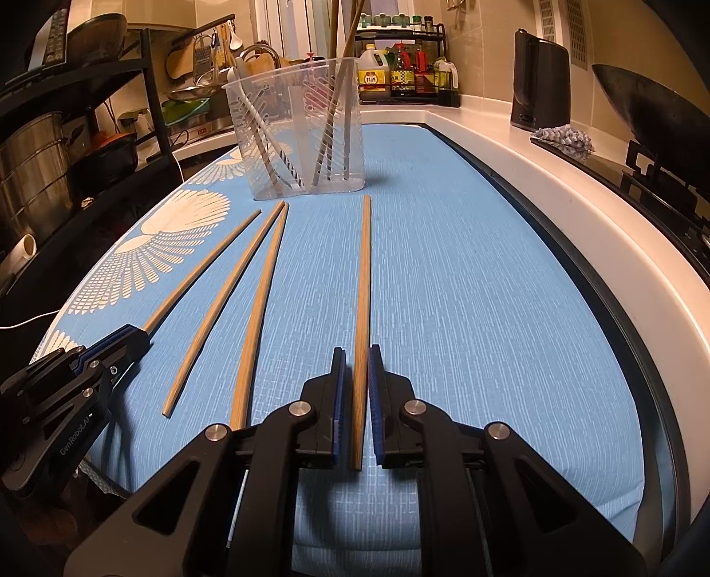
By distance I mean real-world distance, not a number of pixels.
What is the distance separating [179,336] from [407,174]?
313 mm

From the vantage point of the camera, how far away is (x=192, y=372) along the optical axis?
0.126 metres

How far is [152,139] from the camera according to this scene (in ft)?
2.747

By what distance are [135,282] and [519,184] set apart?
0.405m

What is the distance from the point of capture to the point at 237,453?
0.205 ft

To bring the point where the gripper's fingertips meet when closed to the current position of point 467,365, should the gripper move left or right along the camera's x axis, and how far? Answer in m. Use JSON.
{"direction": "right", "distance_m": 0.055}

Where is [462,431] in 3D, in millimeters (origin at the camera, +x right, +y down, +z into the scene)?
(33, 44, 71)

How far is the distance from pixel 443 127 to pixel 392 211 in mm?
378

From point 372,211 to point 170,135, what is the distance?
1272mm

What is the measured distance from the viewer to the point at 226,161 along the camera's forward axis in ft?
1.529

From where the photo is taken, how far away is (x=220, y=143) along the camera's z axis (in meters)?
0.675

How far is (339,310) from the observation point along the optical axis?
6.19 inches

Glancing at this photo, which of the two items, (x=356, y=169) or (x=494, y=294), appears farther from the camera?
(x=356, y=169)

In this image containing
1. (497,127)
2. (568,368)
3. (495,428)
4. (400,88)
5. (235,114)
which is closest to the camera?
(495,428)

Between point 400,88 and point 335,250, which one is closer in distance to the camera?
point 335,250

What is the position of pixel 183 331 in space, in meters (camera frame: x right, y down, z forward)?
(-0.112, 0.027, 0.151)

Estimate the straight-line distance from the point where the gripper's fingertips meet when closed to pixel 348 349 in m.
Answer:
0.010

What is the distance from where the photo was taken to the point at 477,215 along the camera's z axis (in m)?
0.236

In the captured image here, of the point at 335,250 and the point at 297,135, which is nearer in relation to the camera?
the point at 335,250

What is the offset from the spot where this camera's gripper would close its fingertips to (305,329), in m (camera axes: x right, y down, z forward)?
(-0.028, -0.015, 0.018)

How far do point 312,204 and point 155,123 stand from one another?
2.585 feet

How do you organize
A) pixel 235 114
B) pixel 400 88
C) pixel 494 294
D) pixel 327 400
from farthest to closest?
pixel 400 88 → pixel 235 114 → pixel 494 294 → pixel 327 400

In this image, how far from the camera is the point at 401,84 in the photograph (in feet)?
2.824

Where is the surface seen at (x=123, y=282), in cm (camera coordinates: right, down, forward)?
(-23.6, -0.8, 20.3)

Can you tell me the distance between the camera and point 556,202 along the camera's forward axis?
0.176 metres

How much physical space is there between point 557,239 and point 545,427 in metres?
0.167

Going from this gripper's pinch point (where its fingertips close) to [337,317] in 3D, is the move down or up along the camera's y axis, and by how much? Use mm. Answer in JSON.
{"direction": "up", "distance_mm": 21}
